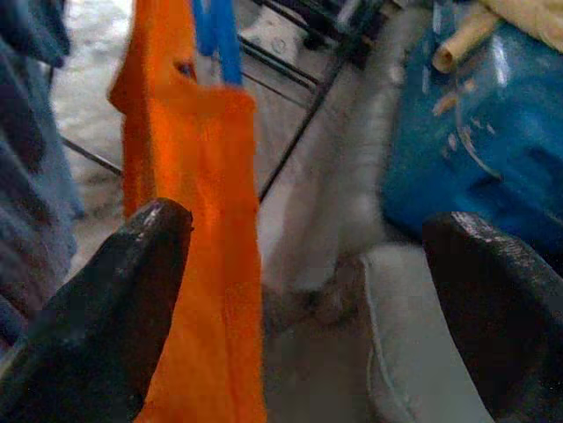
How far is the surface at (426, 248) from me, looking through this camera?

10.0 centimeters

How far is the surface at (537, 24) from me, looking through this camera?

48.8 centimeters

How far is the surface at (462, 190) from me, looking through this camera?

45.9 centimeters

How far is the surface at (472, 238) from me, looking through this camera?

7.8 centimeters

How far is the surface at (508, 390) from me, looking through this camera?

6.7 centimeters

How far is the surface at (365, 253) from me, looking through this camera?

51.7 centimeters

